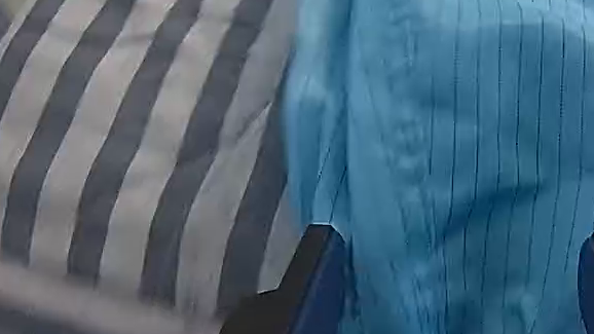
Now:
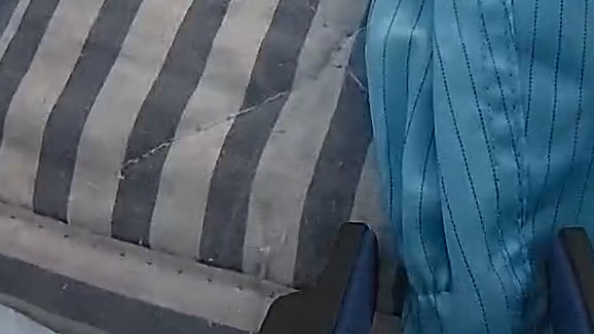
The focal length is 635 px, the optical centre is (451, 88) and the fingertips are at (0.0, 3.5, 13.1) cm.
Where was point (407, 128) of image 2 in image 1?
[318, 178]
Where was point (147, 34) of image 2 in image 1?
[96, 103]
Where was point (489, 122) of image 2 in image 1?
[395, 164]
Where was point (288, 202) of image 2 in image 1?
[212, 248]
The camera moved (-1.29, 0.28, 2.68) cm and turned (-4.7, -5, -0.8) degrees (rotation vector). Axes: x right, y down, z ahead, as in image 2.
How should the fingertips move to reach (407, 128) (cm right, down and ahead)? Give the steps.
Same point in image 1: (318, 178)
Lens distortion: too large to triangulate
Depth by eye ≈ 12.8 cm
Right of the camera = (x - centre x) × depth / focal length = (407 - 451) × 12.8 / 635 = -0.9 cm
Down from the camera = (y - centre y) × depth / focal length = (128 - 88) × 12.8 / 635 = 0.8 cm
From the fingertips = (right, down, depth) - fingertips = (-0.9, 0.8, 12.8) - (0.0, 3.5, 13.1) = (-0.9, -2.7, -0.3) cm
Would the fingertips close on that exact spot? no
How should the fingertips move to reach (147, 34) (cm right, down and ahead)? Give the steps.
Same point in image 1: (96, 103)
Lens distortion: too large to triangulate
Depth by eye ≈ 14.2 cm
Right of the camera ≈ -7.4 cm
Down from the camera ≈ -1.3 cm
From the fingertips = (right, down, depth) - fingertips = (-7.4, -1.3, 14.2) - (0.0, 3.5, 13.1) = (-7.4, -4.8, 1.1) cm
Would the fingertips close on that exact spot? no
